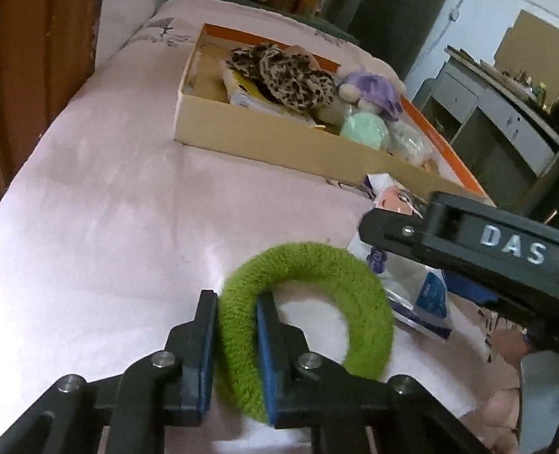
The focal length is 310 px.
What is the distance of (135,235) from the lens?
0.413ft

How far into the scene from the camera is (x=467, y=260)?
86mm

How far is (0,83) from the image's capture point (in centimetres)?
13.3

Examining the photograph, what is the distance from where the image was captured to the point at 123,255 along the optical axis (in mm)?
118

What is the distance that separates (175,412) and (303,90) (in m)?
0.24

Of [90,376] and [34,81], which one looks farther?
[34,81]

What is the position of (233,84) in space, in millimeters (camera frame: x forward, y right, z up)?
(222, -34, 112)

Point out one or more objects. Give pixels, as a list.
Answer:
- fuzzy green ring (307, 318)

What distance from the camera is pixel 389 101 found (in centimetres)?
24.6

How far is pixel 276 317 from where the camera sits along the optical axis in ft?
0.34

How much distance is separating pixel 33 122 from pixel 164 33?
0.26 m

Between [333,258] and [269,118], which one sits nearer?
[333,258]

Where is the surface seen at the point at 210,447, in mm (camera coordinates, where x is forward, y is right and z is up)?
(82, -20, -75)

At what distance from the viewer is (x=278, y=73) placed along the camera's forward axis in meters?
0.22

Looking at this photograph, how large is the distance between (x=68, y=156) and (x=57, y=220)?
5.0 centimetres

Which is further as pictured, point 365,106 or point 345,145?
point 365,106

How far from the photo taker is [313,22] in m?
1.08

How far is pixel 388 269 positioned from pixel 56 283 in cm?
15.6
